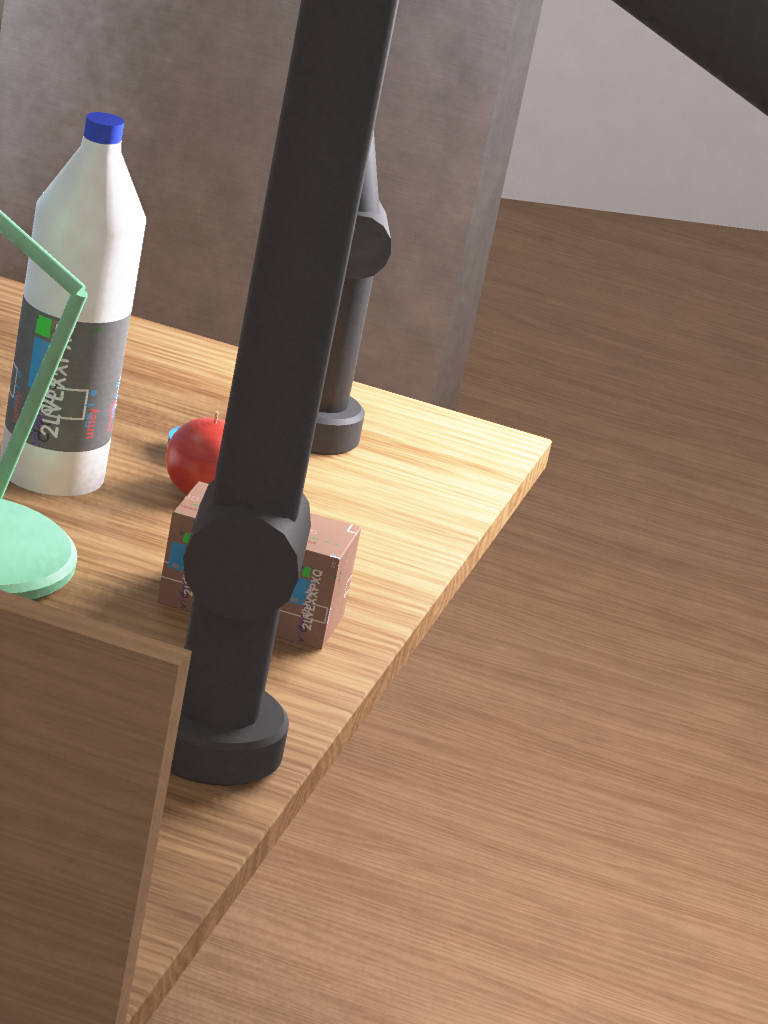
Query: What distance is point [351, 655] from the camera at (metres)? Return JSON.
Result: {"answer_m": 2.31}
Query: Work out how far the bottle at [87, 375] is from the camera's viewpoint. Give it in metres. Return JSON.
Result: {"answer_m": 2.42}
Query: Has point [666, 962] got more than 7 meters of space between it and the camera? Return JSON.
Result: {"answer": false}
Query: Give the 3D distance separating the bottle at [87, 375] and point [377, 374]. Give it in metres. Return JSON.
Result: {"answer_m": 1.72}
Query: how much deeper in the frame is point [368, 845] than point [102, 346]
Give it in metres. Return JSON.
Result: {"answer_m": 0.81}
